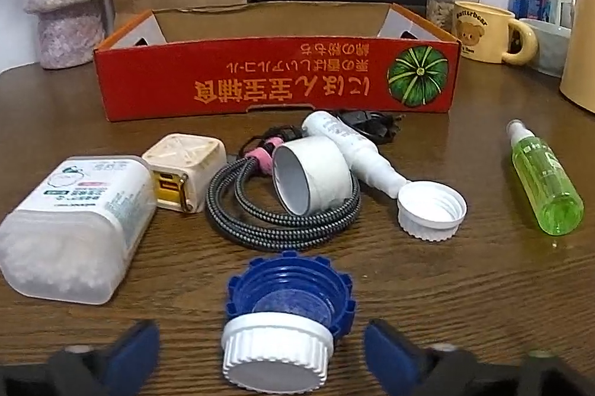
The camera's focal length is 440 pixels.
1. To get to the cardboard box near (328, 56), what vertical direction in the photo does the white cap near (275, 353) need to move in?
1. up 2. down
1
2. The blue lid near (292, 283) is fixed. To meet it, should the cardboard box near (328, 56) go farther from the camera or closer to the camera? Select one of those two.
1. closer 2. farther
1
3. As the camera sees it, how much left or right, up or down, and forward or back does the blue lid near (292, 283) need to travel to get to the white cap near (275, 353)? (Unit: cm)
0.9 cm to the left; 1.6 cm down; 5.2 cm back
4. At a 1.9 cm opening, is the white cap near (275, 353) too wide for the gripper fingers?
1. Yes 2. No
1
